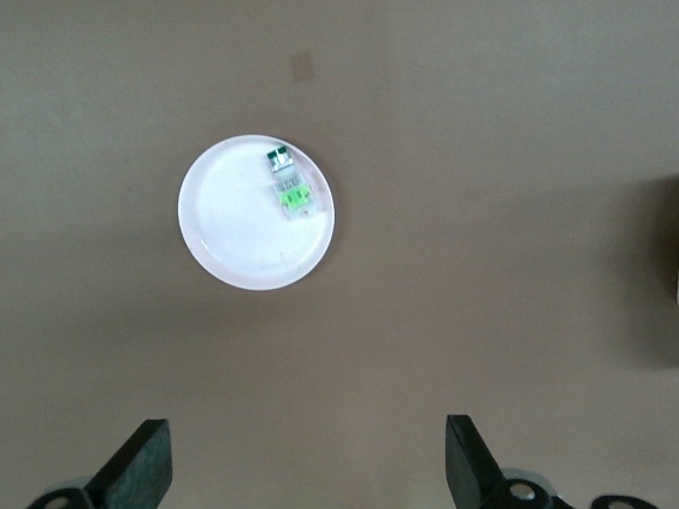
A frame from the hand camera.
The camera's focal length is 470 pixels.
Please tell me the depth of point column 551, row 143 as seen from the camera. Round it.
The estimated depth of point column 551, row 143 from the camera is 55 centimetres.

From where this photo was taken, how far away is the white plate located at column 229, row 238? Round it.
The white plate located at column 229, row 238 appears at a camera distance of 58 centimetres.

Say the depth of point column 602, row 69. Round it.
From the lens, point column 602, row 69 is about 52 centimetres away.

